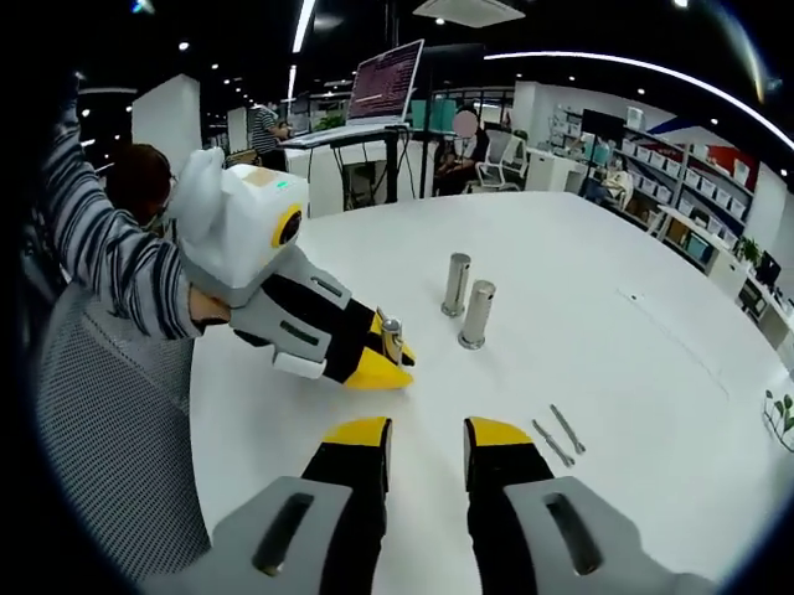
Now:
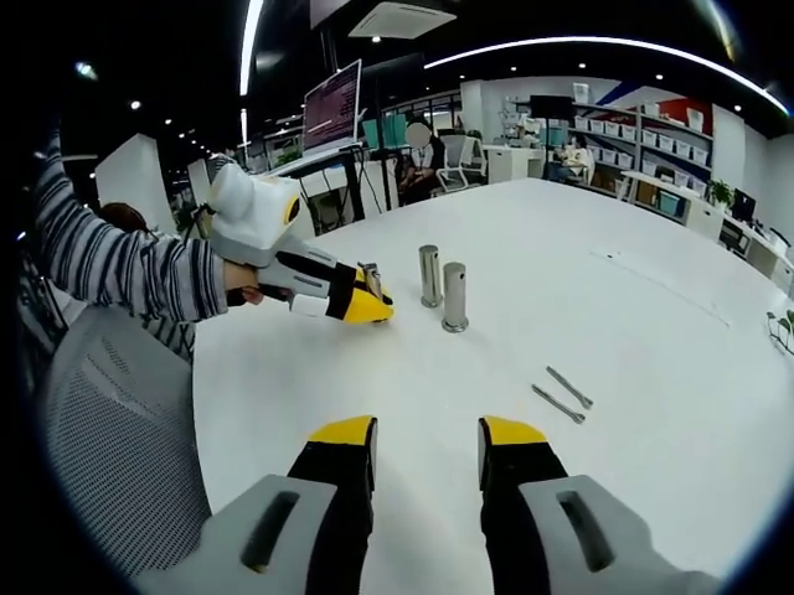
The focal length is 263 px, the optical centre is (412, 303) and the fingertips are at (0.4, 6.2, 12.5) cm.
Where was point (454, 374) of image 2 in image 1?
[461, 394]
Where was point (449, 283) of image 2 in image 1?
[476, 300]
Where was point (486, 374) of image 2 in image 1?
[492, 400]
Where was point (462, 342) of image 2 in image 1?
[474, 360]
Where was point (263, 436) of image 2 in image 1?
[264, 445]
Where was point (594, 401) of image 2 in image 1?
[587, 448]
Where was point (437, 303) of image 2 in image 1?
[457, 313]
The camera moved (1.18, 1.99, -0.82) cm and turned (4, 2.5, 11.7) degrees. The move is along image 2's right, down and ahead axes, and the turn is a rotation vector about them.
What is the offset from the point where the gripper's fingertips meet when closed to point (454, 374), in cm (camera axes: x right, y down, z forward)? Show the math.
In image 1: (461, 394)
Lens distortion: small
Without the rotation = (461, 394) rotated by (-4, -2.5, -11.7) degrees = (470, 403)
Parallax in y = 403 - 374 = 29 px
Pixels from centre = 403 - 303 = 100 px
Depth = (focal length * move down - pixels from centre * move ahead) / parallax = (263 * 1.99 - 100 * (-0.82)) / 29 = (523.37 - (-82)) / 29 = 605.37 / 29 = 20.9 cm
Right of the camera: about 3.5 cm
Down from the camera: about 5.9 cm
Offset = (right, down, depth) - fingertips = (3.5, 5.9, 20.9) - (0.4, 6.2, 12.5) = (3.1, -0.3, 8.4) cm
Between the fingers? no
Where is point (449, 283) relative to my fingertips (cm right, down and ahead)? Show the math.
In image 1: (476, 300)
Lens distortion: small
Without the rotation = (476, 300) rotated by (-4, -2.5, -11.7) degrees = (464, 307)
Parallax in y = 307 - 283 = 24 px
Pixels from centre = 307 - 303 = 4 px
Depth = (focal length * move down - pixels from centre * move ahead) / parallax = (263 * 1.99 - 4 * (-0.82)) / 24 = (523.37 - (-3.28)) / 24 = 526.65 / 24 = 21.9 cm
Right of the camera = (x - centre x) * depth / focal length = (449 - 412) * 21.9 / 263 = 3.1 cm
Down from the camera = (y - centre y) * depth / focal length = (283 - 303) * 21.9 / 263 = -1.7 cm
Offset = (right, down, depth) - fingertips = (3.1, -1.7, 21.9) - (0.4, 6.2, 12.5) = (2.7, -7.9, 9.4) cm
Between the fingers? no
